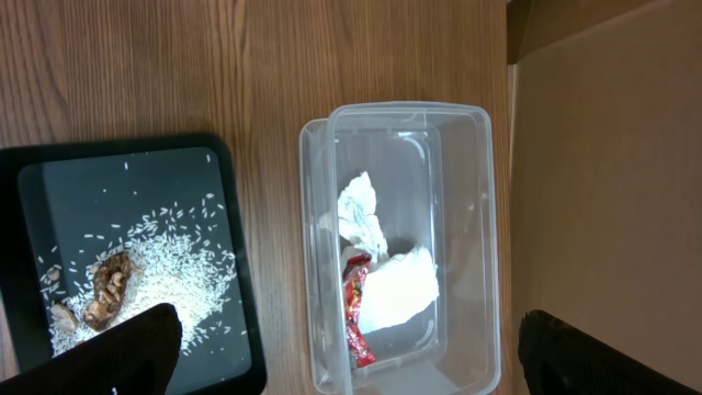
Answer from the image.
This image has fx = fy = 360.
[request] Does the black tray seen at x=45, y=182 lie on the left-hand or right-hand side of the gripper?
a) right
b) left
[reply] b
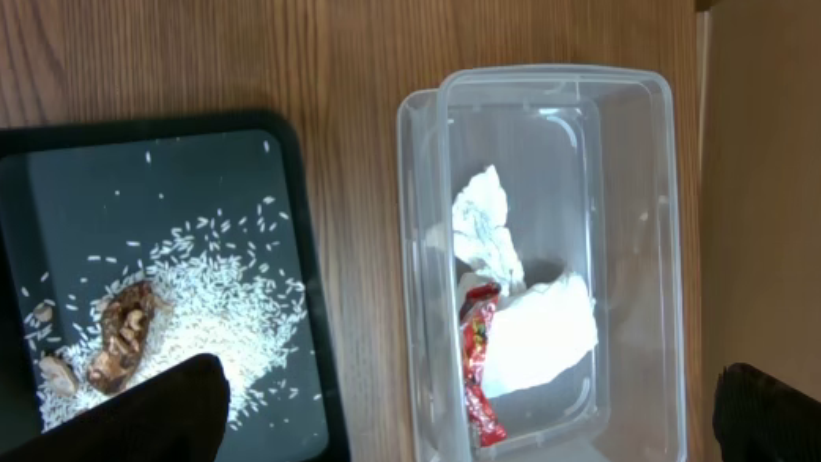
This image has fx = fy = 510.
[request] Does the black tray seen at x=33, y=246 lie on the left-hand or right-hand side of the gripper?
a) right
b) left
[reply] b
